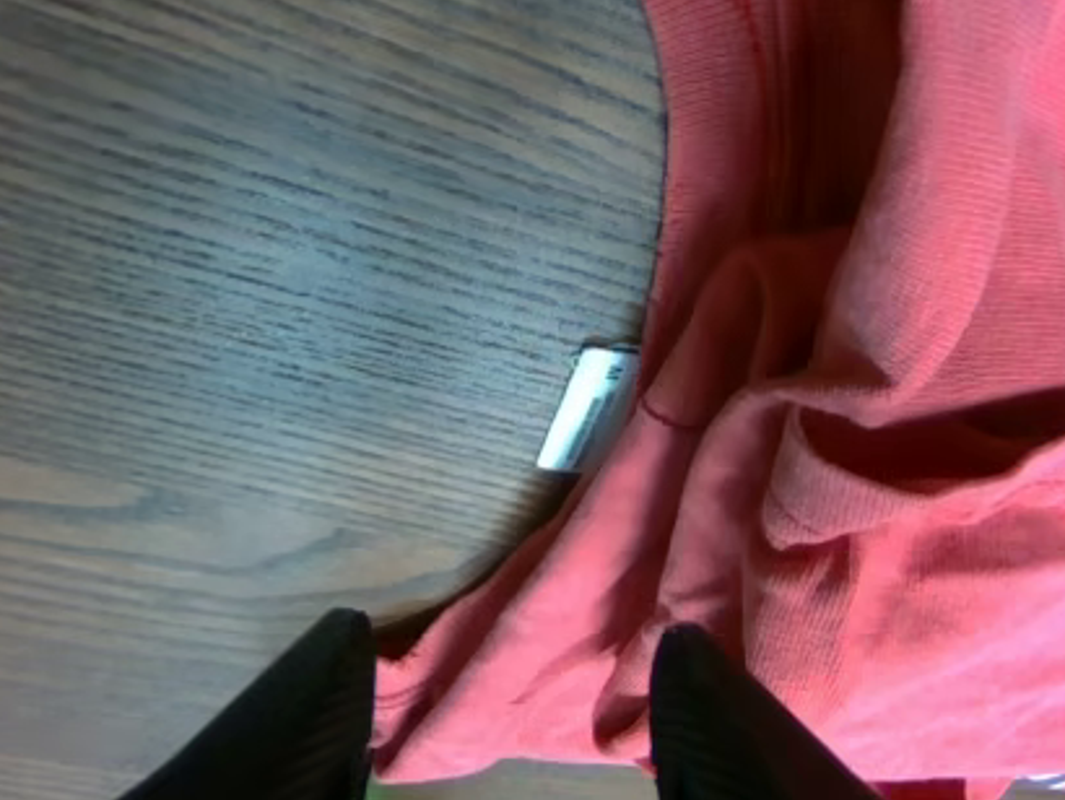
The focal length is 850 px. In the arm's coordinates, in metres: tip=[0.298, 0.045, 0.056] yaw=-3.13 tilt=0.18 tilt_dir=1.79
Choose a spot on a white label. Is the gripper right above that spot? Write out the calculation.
White label: pixel (596, 403)
Going straight down, the gripper lands at: (502, 322)
Gap right in the picture ≈ 0.018 m
Gap up in the picture ≈ -0.019 m
Picture right, in the arm's axes = (cos(yaw), sin(yaw)) = (cos(-3.13), sin(-3.13)) = (-1.000, -0.012)
Picture up, in the arm's axes = (-sin(yaw), cos(yaw)) = (0.012, -1.000)
Move = gap right · picture right + gap up · picture up = 0.018 · (-1.000, -0.012) + (-0.019) · (0.012, -1.000) = (-0.018, 0.019) m
Goal = tip + move = (0.298, 0.045) + (-0.018, 0.019) = (0.280, 0.064) m
Distance to move = √((-0.018)² + 0.019²) = 0.026 m
Lined up (within 0.02 m)? 0.026 ≥ 0.02, so no
